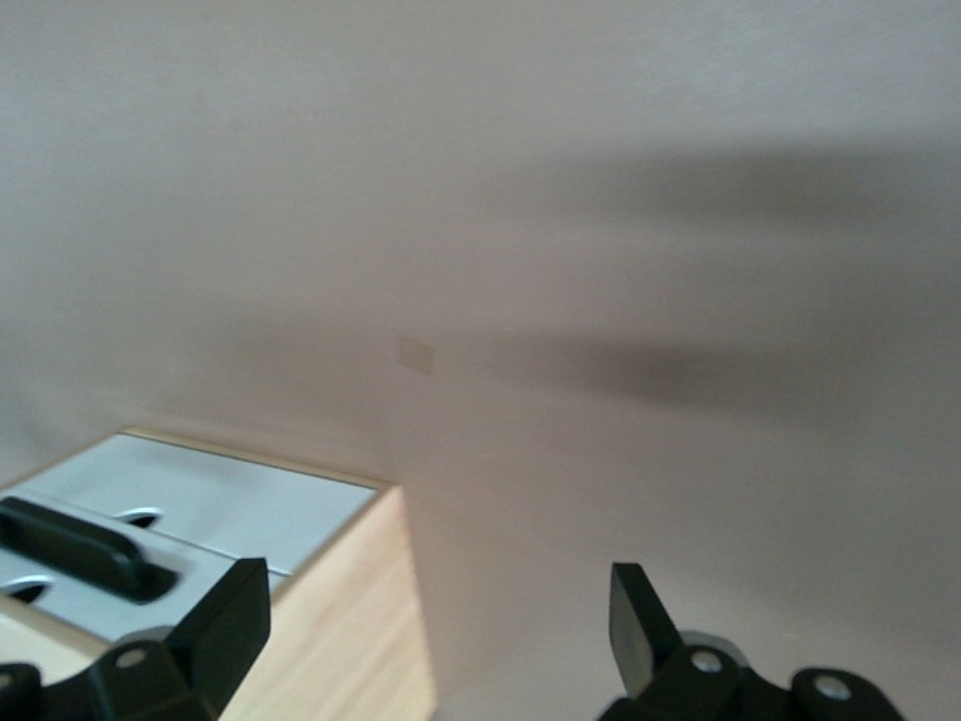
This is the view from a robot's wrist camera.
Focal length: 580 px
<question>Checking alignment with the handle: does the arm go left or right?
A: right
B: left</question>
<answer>B</answer>
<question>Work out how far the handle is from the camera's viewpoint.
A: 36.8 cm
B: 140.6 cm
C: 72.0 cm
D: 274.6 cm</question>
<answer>A</answer>
